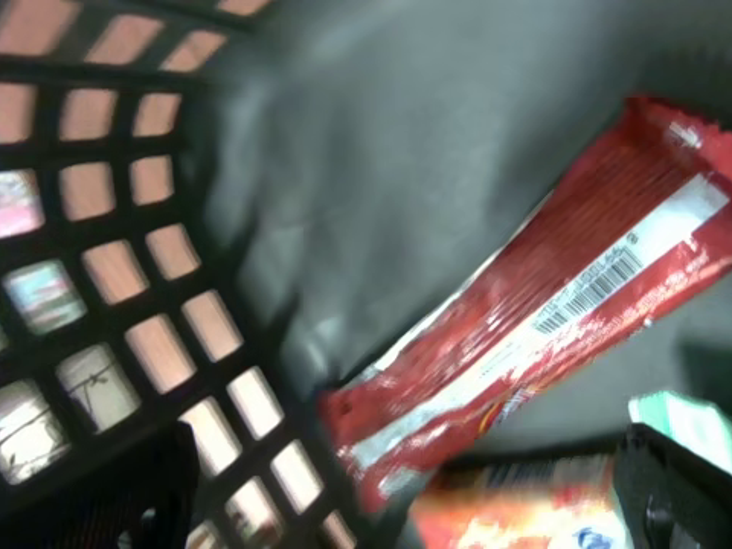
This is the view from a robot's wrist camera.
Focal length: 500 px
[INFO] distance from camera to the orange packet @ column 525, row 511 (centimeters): 15.1
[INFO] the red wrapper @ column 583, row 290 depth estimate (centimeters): 12.1
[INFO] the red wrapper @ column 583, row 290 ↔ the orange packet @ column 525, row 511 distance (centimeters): 7.7
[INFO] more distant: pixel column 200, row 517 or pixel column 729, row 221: pixel column 200, row 517
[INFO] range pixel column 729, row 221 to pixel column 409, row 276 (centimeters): 9.7
